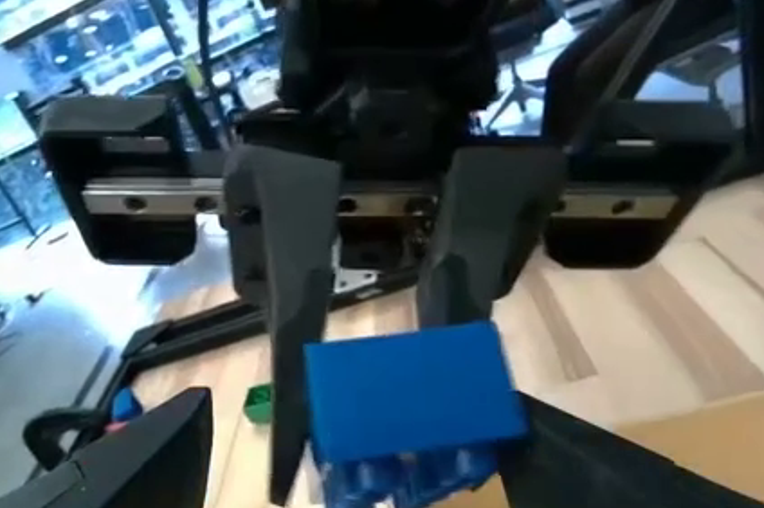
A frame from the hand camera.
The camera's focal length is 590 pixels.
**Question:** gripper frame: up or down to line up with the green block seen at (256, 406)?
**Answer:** down

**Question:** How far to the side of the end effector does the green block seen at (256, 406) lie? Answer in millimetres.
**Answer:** left by 56

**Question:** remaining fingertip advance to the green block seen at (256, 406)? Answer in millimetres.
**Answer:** 387

